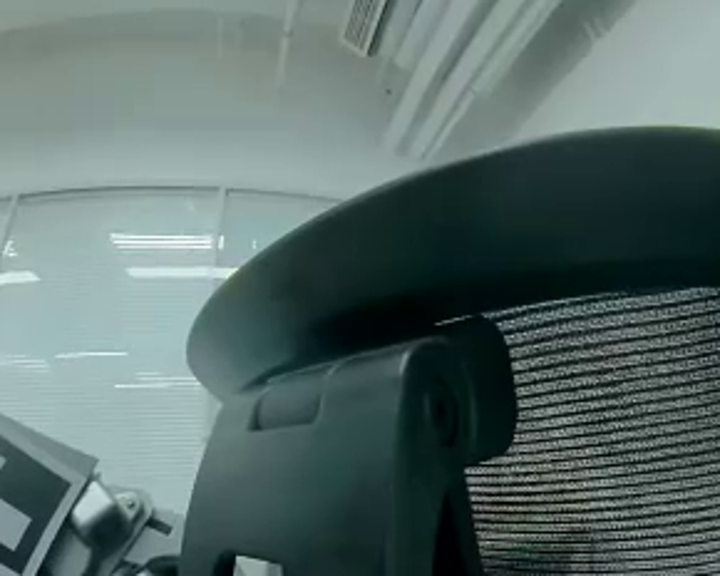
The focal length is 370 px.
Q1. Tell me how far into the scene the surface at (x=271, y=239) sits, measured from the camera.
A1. 1.83m

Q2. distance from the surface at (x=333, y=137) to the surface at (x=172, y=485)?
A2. 1.87m

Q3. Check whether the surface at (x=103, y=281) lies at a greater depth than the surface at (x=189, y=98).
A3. Nope

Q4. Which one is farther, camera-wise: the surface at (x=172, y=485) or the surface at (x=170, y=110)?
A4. The surface at (x=170, y=110)

